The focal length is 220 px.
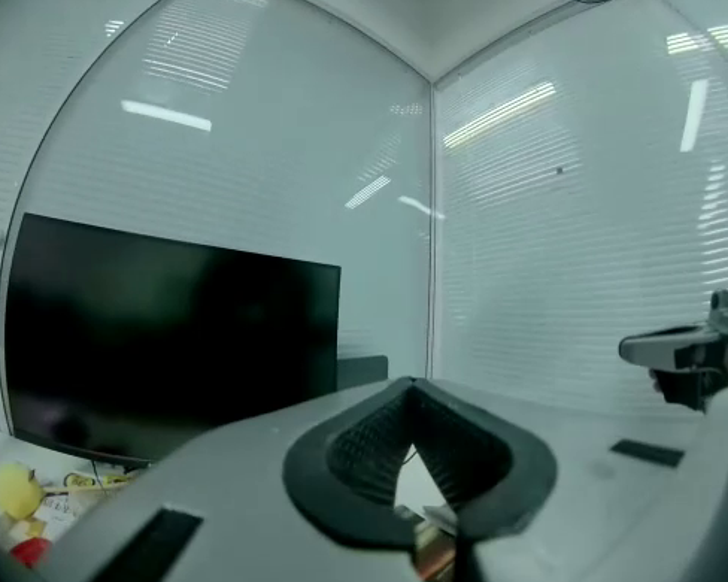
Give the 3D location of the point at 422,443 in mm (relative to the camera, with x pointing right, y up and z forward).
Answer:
(25, -74, 95)

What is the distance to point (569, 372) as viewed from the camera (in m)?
0.414

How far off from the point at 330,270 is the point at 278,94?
1.953 feet

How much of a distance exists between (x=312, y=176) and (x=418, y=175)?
17.92 inches

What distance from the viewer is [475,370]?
65.4cm

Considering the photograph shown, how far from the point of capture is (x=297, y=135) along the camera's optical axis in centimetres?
57.3

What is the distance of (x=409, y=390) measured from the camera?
0.101m

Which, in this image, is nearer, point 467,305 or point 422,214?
point 467,305

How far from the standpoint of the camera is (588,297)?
387 mm

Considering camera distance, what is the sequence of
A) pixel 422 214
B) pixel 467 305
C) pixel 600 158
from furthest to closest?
pixel 422 214 → pixel 467 305 → pixel 600 158

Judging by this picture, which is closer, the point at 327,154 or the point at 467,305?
the point at 327,154

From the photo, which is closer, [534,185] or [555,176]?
[555,176]

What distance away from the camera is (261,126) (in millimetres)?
520

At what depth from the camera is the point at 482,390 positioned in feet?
2.044

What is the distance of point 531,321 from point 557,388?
0.642 feet

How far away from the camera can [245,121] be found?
1.626ft

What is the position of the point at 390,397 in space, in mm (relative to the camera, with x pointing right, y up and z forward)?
(10, -46, 92)

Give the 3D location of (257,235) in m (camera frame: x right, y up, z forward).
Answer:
(-0.264, 0.132, 0.529)

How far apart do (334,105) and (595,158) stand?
2.737ft

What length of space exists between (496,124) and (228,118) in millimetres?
882

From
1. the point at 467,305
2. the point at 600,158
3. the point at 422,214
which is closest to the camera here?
the point at 600,158

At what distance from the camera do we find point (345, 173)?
2.147ft

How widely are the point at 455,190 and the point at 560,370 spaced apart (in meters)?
0.713
